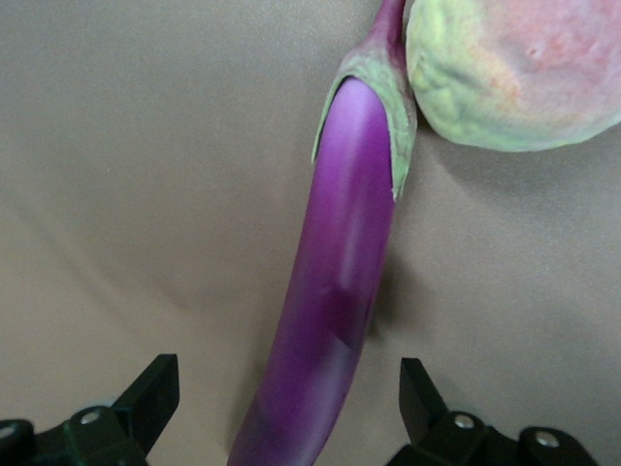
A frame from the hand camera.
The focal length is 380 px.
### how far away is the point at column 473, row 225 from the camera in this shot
Approximately 16.4 cm.

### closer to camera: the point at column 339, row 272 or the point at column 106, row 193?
The point at column 339, row 272.

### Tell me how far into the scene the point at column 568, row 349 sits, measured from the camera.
Approximately 16.4 cm.

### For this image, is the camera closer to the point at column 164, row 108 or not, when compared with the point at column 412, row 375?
No.

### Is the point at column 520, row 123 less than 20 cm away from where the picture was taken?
Yes.

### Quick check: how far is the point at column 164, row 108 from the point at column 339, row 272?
Approximately 12.2 cm.

